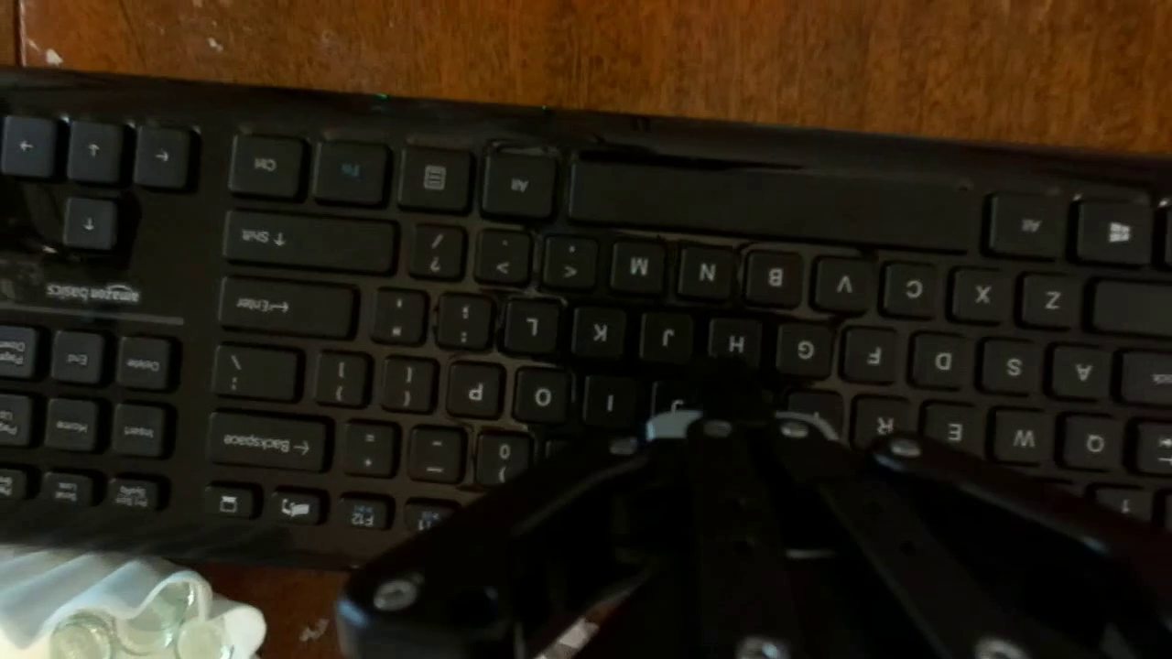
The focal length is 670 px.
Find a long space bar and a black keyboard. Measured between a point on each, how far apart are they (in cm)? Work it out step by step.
Long space bar: pixel (738, 202), depth ≈ 18.6 cm
Black keyboard: pixel (355, 294), depth ≈ 18.9 cm
Difference across the image ≈ 11.0 cm
Depth difference = 18.9 - 18.6 = 0.3 cm
Total distance = √(difference across the image² + depth difference²) = √(11.0² + 0.3²) = 11.0 cm
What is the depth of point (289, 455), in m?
0.188
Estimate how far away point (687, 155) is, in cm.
18.7
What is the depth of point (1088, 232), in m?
0.184
